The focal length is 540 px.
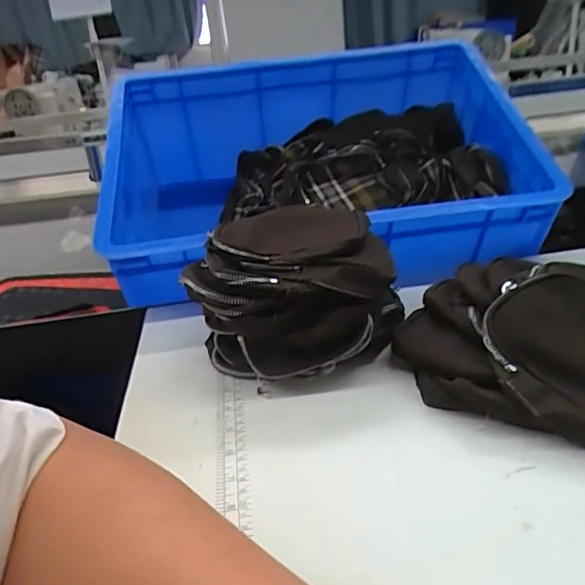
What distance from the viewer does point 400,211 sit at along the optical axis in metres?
0.582

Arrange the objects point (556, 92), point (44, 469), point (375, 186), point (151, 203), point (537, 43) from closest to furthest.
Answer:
point (44, 469) → point (375, 186) → point (151, 203) → point (556, 92) → point (537, 43)

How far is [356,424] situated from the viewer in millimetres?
404

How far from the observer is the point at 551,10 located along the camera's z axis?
201.4 centimetres

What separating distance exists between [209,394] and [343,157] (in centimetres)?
43.2

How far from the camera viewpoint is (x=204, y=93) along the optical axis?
791mm

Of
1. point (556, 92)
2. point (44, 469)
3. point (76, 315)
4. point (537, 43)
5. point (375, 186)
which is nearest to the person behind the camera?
point (44, 469)

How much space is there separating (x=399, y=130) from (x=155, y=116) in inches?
14.54

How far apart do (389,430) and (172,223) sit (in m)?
0.574

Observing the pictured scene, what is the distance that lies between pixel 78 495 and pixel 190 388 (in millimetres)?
214

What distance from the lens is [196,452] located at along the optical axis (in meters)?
0.390

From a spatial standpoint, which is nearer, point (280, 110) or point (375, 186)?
point (375, 186)

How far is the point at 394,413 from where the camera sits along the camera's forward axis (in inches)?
16.17

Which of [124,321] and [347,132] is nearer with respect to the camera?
[124,321]

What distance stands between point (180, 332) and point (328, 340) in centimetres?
19.3

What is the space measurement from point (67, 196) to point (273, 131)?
385 mm

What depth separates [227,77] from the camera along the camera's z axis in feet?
2.537

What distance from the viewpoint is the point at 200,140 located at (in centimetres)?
87.4

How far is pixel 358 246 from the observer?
18.11 inches

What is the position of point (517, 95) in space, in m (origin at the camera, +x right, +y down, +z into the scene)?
(0.440, -0.385, 1.056)

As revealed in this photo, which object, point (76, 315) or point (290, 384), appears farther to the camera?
point (76, 315)

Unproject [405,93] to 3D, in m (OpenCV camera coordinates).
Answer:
(0.182, -0.319, 0.867)

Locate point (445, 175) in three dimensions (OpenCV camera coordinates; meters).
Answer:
(0.214, -0.163, 0.754)
